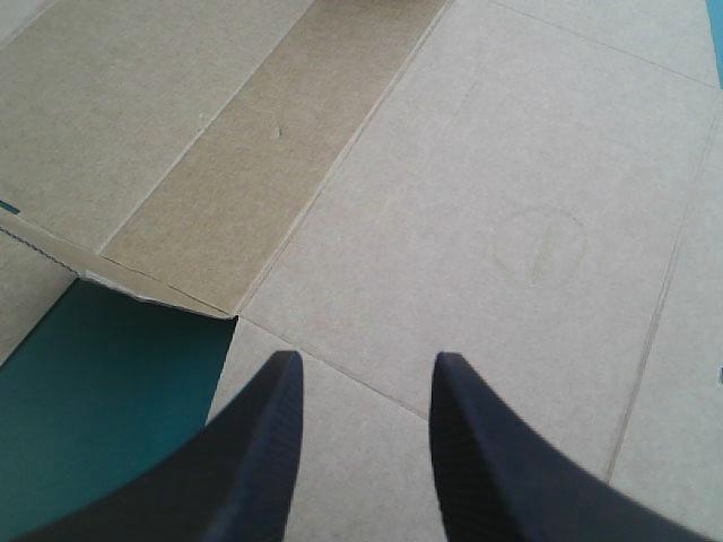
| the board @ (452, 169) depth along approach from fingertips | 22.0 centimetres. |
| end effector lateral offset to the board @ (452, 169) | Right 5.2 centimetres. |
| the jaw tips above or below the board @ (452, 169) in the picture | Below. |
